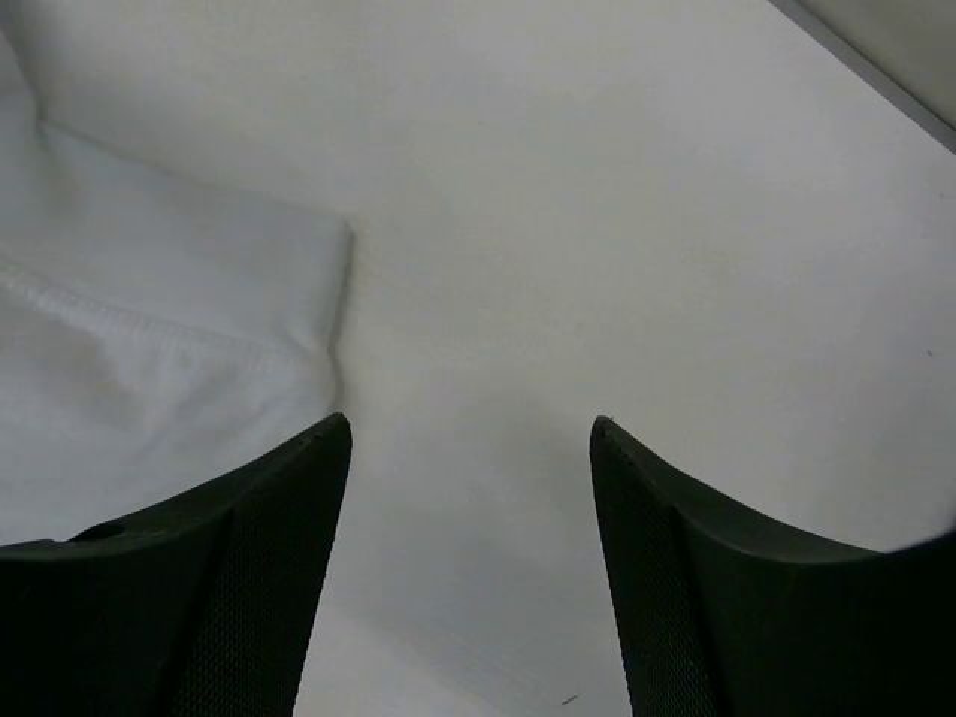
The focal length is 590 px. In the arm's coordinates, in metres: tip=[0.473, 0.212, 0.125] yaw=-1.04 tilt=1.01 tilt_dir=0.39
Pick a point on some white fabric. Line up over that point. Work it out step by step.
White fabric: pixel (168, 299)
Where the gripper would land: (427, 429)
Error right in the image ≈ -0.105 m
Error up in the image ≈ 0.051 m
Image right, in the arm's axes = (cos(yaw), sin(yaw)) = (cos(-1.04), sin(-1.04)) = (0.506, -0.862)
Image up, in the arm's axes = (-sin(yaw), cos(yaw)) = (0.862, 0.506)
Move = error right · image right + error up · image up = -0.105 · (0.506, -0.862) + 0.051 · (0.862, 0.506) = (-0.009, 0.116) m
New position = tip + move = (0.473, 0.212) + (-0.009, 0.116) = (0.464, 0.328) m
Length of the move = √((-0.009)² + 0.116²) = 0.116 m
Already lined up (within 0.02 m)? 0.116 ≥ 0.02, so no
